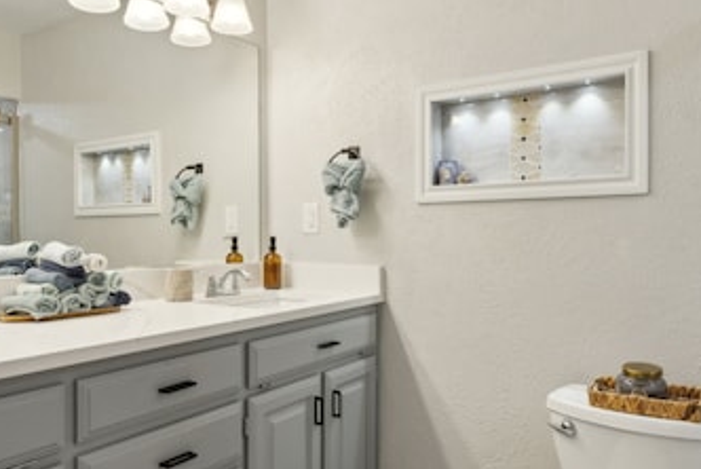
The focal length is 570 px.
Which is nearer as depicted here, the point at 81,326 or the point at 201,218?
the point at 81,326

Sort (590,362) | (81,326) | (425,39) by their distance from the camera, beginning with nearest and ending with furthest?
(81,326) < (590,362) < (425,39)

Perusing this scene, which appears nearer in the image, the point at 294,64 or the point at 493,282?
the point at 493,282

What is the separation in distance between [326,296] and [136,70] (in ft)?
3.32

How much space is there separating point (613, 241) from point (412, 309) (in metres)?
0.70

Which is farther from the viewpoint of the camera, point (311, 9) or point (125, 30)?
point (311, 9)

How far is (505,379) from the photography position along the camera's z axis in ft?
6.05

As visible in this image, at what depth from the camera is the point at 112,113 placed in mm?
1850

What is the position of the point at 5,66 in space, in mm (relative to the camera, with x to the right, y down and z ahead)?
(-960, -464, 1579)

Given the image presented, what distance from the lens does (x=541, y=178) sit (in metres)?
1.84

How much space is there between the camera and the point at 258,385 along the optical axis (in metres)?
1.56

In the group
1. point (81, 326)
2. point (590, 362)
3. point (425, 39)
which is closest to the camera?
point (81, 326)

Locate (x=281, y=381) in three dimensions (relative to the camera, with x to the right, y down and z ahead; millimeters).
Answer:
(-200, 427, 1634)

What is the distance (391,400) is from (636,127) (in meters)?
1.21

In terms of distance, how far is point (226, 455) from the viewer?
145 centimetres

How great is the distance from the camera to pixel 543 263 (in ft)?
5.85

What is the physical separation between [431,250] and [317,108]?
0.73 m

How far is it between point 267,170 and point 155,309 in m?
0.84

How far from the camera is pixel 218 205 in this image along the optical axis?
2218 millimetres

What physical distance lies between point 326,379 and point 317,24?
4.46ft

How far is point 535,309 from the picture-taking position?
1796 mm

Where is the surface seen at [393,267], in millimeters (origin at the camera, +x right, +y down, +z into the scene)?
(156, 122, 2070)

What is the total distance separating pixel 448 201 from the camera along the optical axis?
195 cm
